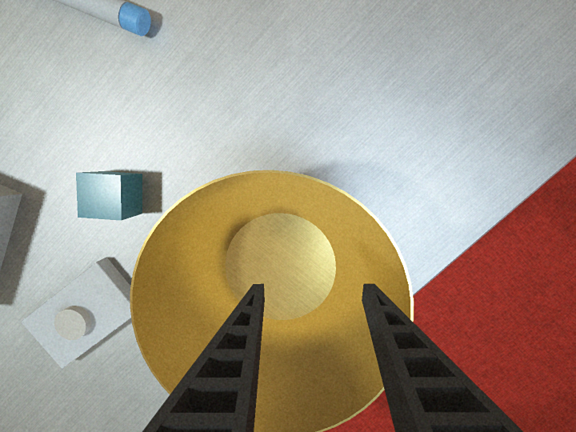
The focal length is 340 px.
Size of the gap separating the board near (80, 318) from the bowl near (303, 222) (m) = 0.06
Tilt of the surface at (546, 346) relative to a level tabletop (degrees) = 0
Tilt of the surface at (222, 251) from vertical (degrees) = 26
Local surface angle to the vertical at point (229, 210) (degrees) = 24
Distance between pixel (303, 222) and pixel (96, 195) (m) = 0.14
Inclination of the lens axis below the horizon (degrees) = 80
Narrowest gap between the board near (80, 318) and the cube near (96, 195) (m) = 0.04
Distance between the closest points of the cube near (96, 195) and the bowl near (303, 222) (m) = 0.05
